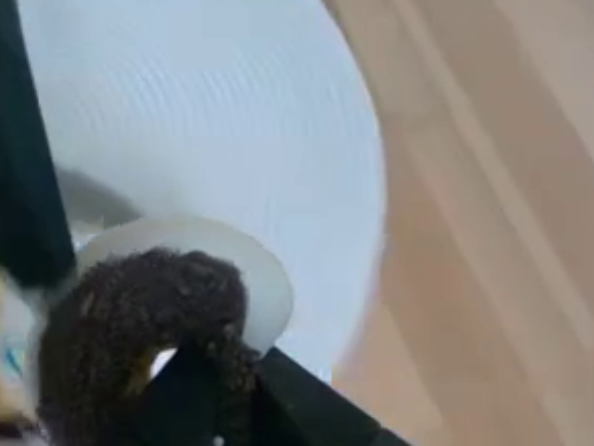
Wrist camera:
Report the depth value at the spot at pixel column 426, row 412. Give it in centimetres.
Approx. 31.0 cm
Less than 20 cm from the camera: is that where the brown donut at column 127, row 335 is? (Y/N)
Y
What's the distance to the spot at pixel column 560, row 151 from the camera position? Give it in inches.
Approx. 15.2 in
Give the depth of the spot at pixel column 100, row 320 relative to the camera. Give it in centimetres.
Approx. 10.8 cm
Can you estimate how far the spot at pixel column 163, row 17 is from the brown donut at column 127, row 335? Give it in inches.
Approx. 11.2 in
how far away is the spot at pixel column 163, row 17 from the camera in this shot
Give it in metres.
Approx. 0.356 m
